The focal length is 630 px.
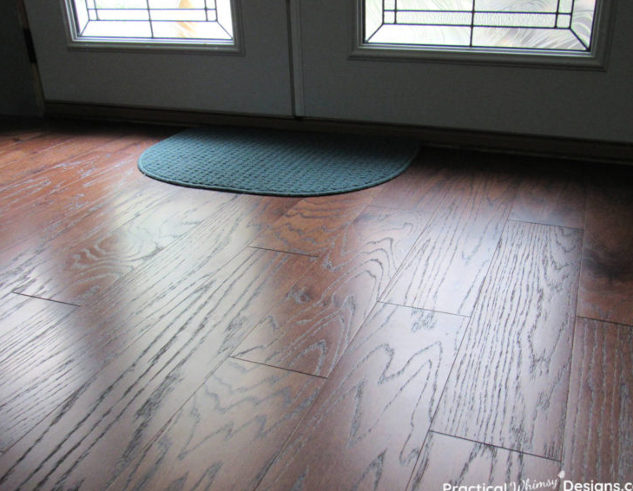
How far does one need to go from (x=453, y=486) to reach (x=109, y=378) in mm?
514

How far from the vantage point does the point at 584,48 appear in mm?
1680

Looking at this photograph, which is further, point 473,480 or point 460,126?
point 460,126

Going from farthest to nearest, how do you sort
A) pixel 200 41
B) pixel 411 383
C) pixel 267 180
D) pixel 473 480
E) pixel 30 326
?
1. pixel 200 41
2. pixel 267 180
3. pixel 30 326
4. pixel 411 383
5. pixel 473 480

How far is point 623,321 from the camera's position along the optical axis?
3.40 feet

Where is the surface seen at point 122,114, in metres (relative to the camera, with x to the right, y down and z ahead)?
(-0.70, -0.47, 2.29)

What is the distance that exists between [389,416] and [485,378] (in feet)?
0.55

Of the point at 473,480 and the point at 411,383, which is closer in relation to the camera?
the point at 473,480

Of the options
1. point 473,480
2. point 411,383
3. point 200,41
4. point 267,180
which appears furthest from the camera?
point 200,41

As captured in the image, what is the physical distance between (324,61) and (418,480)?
4.85 ft

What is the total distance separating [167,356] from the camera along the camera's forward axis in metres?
0.98

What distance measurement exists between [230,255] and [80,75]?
4.44ft

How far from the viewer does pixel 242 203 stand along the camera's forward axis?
1563mm

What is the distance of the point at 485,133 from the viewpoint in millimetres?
1859

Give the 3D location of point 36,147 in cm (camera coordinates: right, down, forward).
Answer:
(-90, -31, 204)

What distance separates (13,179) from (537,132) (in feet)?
4.85

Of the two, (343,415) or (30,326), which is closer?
(343,415)

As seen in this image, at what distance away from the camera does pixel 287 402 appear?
2.86 feet

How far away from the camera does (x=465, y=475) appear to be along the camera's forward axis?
749 mm

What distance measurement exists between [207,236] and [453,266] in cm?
53

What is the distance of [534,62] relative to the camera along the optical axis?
172 cm

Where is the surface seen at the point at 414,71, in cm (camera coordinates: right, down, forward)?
(29, -51, 186)

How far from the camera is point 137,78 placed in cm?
221
